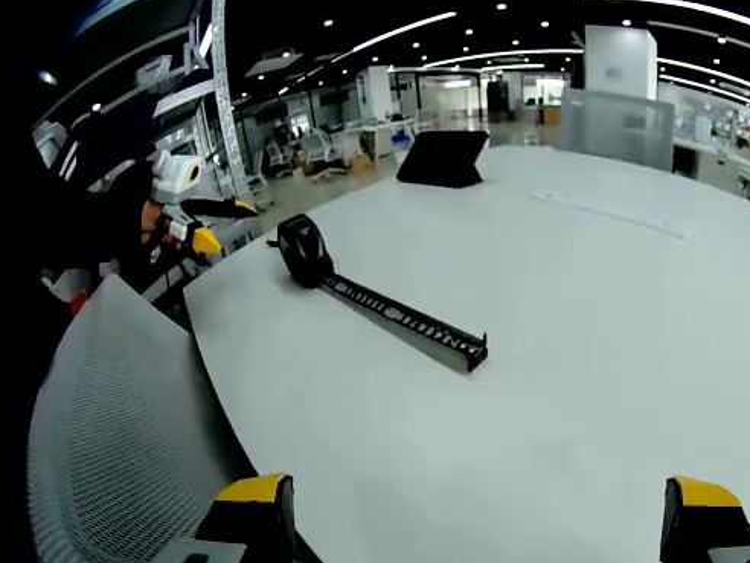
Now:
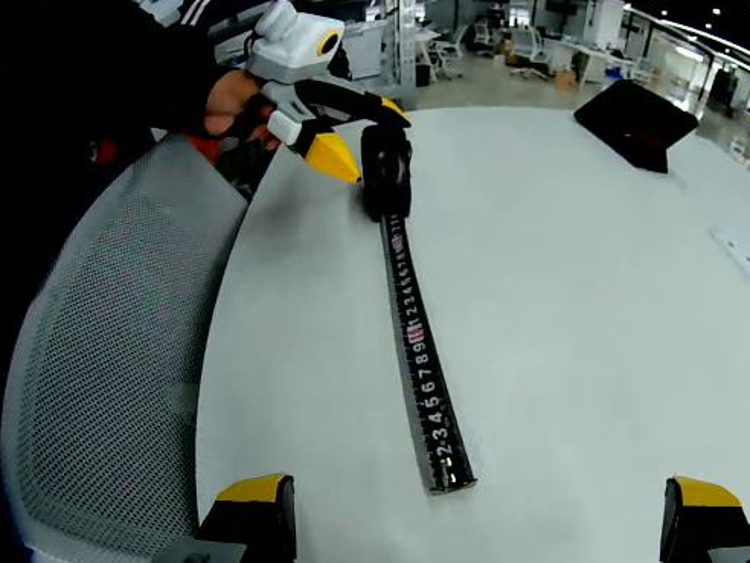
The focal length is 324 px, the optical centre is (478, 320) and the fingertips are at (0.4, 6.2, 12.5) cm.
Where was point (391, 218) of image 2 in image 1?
[325, 280]
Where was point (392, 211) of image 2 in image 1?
[322, 275]
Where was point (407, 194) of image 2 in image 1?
[328, 260]
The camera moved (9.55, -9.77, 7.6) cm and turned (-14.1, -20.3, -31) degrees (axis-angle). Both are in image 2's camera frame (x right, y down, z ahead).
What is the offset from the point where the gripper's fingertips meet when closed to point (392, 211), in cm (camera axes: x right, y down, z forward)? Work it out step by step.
Match in image 1: (322, 275)
Lens distortion: too large to triangulate
Estimated depth ≈ 29.4 cm
Right of the camera ≈ -8.4 cm
Down from the camera ≈ -10.6 cm
Offset = (right, down, depth) − fingertips = (-8.4, -10.6, 29.4) − (0.4, 6.2, 12.5) = (-8.8, -16.8, 16.9) cm
If I closed now, would that point be between the fingertips? no
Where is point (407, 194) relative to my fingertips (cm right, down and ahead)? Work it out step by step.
Match in image 1: (328, 260)
Lens distortion: too large to triangulate
Estimated depth ≈ 29.0 cm
Right of the camera ≈ -6.8 cm
Down from the camera ≈ -12.1 cm
Offset = (right, down, depth) − fingertips = (-6.8, -12.1, 29.0) − (0.4, 6.2, 12.5) = (-7.2, -18.3, 16.5) cm
If I closed now, would that point be between the fingertips? no
